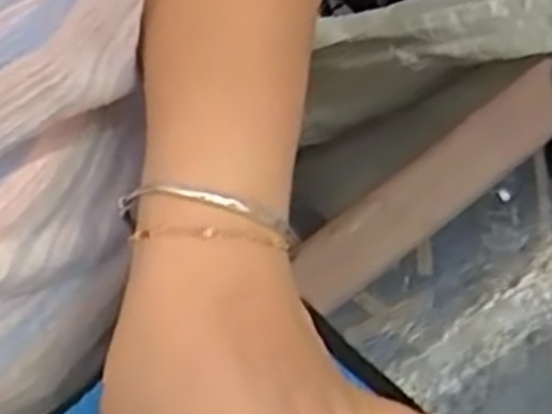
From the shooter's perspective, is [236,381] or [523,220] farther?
[523,220]

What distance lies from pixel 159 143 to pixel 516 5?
24.3cm

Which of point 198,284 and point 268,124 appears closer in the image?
point 198,284

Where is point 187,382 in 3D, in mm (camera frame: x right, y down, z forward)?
(-27, 52, 266)

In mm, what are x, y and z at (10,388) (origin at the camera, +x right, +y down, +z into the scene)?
(-106, 72, 346)

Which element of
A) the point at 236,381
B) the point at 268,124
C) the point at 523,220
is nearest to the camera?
the point at 236,381

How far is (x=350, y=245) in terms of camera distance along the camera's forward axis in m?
0.38

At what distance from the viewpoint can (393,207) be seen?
0.39m

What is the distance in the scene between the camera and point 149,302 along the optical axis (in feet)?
0.91

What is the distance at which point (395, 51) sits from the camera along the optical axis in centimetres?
51.8

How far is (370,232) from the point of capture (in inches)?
15.06

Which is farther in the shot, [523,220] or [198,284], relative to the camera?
[523,220]

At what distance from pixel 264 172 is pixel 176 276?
5.0 cm

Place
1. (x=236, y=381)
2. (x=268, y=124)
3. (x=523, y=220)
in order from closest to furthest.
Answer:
(x=236, y=381) < (x=268, y=124) < (x=523, y=220)

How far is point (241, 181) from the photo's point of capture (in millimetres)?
296

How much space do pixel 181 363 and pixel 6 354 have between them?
0.11 metres

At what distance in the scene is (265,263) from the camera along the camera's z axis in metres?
0.29

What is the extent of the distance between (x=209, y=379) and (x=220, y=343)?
11 millimetres

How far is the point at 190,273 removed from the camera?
0.28 meters

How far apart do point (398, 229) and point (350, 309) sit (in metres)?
0.04

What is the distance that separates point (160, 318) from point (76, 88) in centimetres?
8.2

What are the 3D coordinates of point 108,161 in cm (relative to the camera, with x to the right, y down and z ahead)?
(-7.1, -1.9, 36.4)

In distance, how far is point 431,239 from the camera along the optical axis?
1.281ft
